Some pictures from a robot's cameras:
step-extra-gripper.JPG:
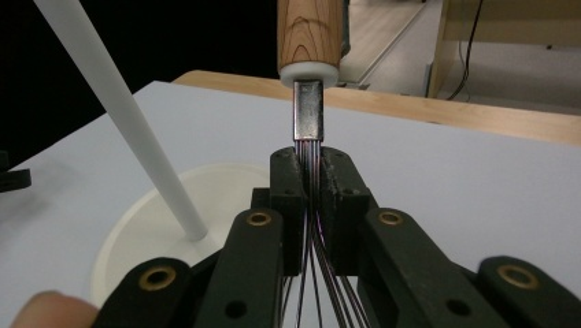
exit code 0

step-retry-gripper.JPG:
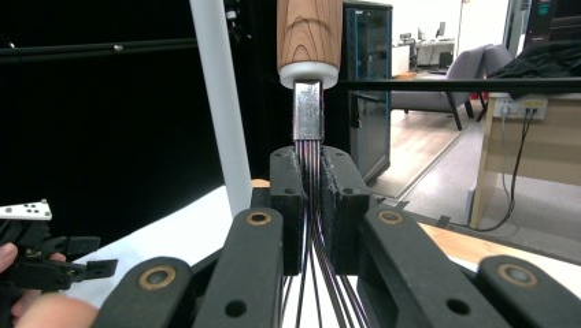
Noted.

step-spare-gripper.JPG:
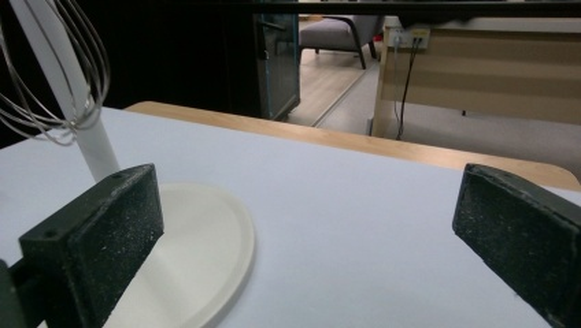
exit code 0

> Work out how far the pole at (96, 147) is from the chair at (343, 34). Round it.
~330 cm
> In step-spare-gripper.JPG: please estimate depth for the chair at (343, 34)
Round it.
~314 cm
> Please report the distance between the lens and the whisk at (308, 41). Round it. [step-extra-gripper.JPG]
~10 cm
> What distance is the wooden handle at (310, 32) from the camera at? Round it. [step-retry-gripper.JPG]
~10 cm
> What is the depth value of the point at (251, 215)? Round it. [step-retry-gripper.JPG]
~7 cm
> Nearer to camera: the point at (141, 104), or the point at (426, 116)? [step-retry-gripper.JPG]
The point at (141, 104)
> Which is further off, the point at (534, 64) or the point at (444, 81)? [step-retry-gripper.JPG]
The point at (534, 64)
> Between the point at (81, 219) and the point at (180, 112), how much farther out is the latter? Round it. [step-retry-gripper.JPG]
~21 cm
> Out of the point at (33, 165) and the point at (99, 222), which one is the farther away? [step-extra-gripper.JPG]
The point at (33, 165)
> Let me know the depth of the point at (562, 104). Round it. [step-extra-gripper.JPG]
~138 cm
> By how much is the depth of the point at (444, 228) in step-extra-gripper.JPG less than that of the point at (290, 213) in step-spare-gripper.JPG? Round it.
6 cm
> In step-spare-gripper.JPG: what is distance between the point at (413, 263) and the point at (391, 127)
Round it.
~185 cm
